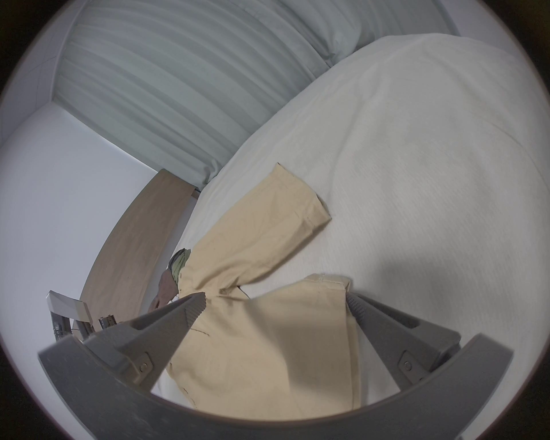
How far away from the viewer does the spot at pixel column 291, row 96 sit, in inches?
32.1 in
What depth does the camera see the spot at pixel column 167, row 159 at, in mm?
1087 mm
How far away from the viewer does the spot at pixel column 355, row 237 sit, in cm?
12.1 cm
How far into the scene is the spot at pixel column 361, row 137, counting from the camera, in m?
0.171 m
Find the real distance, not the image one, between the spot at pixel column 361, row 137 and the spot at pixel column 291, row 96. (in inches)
38.1 in
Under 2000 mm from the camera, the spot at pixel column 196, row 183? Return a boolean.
true
